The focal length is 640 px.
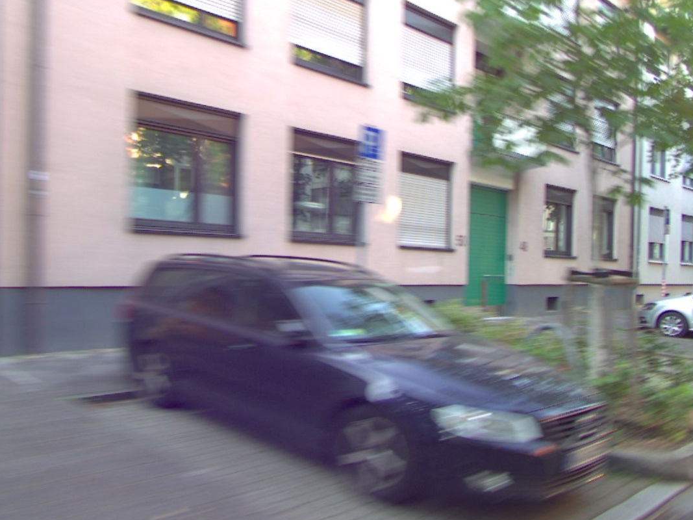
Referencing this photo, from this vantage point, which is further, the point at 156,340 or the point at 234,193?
the point at 234,193

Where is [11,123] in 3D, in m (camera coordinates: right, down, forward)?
(-4.15, -1.65, 7.50)

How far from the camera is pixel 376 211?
13062 millimetres

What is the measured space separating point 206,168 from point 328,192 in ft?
9.69

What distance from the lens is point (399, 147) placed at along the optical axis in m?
13.6

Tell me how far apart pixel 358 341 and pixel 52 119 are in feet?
18.4

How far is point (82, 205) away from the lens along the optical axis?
8.24 meters

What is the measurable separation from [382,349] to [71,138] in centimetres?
571

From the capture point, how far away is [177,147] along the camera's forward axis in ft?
42.5

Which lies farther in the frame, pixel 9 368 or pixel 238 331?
pixel 9 368

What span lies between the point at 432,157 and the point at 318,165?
2503mm

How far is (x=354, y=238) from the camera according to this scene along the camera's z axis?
502 inches

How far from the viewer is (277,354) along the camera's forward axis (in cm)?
491

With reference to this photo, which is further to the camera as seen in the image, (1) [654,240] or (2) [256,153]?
(1) [654,240]

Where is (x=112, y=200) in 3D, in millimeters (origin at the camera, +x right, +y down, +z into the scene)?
(-3247, -800, 8612)

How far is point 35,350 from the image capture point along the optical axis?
24.9 ft

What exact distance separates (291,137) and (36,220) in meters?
4.97

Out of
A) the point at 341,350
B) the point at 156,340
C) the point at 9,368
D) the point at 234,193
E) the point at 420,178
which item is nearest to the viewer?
the point at 341,350

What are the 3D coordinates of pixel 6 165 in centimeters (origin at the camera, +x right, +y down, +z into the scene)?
(-418, -113, 744)

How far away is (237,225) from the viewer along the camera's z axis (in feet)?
34.4

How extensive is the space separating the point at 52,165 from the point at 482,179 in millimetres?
11216

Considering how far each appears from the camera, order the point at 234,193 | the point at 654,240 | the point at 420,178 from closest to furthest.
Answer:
1. the point at 234,193
2. the point at 420,178
3. the point at 654,240

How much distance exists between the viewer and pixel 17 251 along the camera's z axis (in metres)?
7.57
